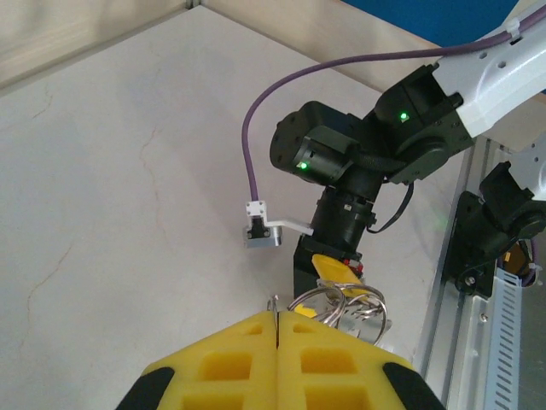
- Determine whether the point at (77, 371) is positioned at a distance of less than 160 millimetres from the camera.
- No
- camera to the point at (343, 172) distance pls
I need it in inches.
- 12.6 inches
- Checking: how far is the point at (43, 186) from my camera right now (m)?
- 0.441 metres
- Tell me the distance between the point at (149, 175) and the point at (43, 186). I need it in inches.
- 5.3 inches
